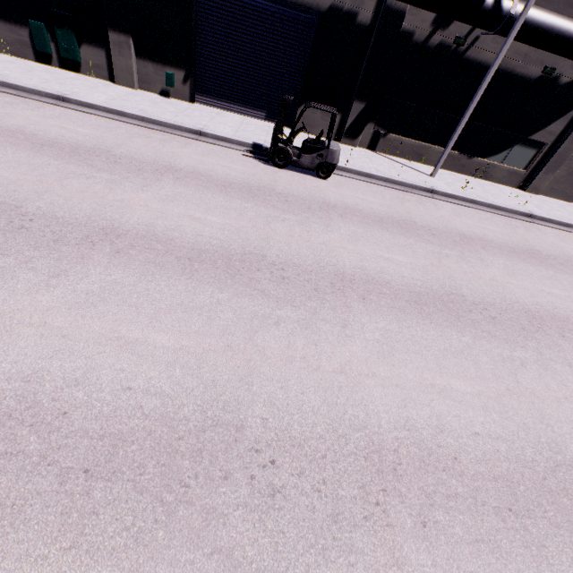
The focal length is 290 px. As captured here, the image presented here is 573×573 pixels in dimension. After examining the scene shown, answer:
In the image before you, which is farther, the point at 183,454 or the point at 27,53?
the point at 27,53

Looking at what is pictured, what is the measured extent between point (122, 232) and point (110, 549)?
5157 mm

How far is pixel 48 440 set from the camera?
306 centimetres

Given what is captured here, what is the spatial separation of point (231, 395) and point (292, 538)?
1.67 m

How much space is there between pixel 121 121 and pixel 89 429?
450 inches

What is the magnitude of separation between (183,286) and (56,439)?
8.94ft

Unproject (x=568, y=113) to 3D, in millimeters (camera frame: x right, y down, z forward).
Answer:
(13683, -8418, 13922)

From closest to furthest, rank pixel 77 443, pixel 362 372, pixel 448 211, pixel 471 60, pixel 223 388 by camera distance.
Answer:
1. pixel 77 443
2. pixel 223 388
3. pixel 362 372
4. pixel 448 211
5. pixel 471 60

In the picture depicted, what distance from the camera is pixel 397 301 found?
6.32m

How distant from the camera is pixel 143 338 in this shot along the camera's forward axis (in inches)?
166

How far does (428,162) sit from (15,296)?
58.0 ft

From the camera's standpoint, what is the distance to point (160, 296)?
488 cm

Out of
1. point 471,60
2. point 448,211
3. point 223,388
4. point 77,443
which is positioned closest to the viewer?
point 77,443

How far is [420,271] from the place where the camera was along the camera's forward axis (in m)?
7.50

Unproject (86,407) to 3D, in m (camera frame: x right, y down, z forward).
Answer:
(-2.36, 1.43, 3.38)

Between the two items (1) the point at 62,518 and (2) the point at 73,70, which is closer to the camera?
(1) the point at 62,518

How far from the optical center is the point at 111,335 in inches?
163

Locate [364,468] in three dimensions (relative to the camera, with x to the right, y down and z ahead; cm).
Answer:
(98, 228, 358)

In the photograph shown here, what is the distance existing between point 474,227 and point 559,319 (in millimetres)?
4672

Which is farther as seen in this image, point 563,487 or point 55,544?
point 563,487

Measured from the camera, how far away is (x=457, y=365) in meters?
5.28

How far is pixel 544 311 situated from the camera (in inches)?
294

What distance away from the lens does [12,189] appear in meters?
6.15
